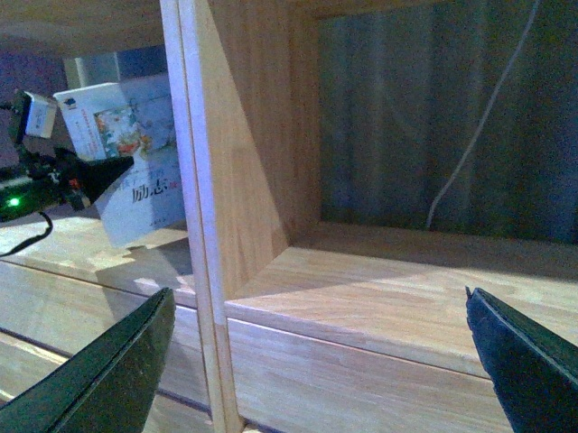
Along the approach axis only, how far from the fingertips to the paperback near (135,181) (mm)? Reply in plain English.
The paperback near (135,181): 364 mm.
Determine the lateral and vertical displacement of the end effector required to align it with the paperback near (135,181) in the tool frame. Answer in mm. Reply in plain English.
It's 214 mm to the left and 126 mm down.
